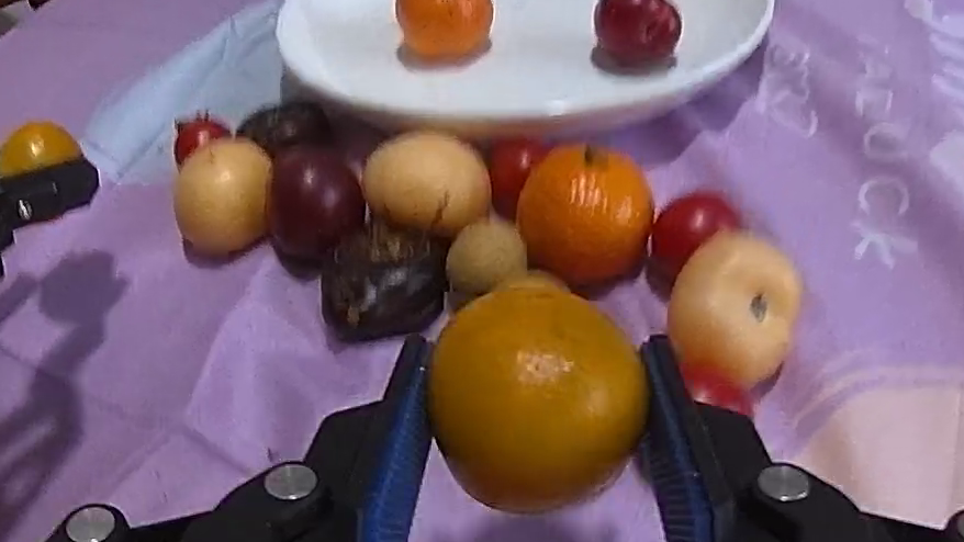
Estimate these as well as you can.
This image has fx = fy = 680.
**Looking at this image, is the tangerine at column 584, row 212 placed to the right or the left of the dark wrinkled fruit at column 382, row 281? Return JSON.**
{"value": "right"}

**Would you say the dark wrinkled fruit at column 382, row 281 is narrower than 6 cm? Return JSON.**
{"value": true}

